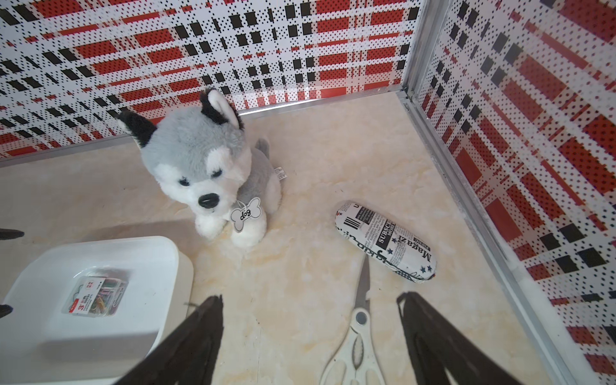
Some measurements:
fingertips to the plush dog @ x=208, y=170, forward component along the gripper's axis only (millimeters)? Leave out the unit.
150
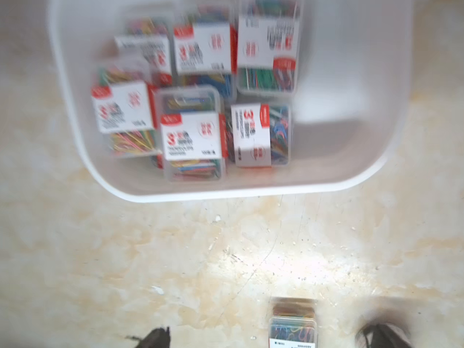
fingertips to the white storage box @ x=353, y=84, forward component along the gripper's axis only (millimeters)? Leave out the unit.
175
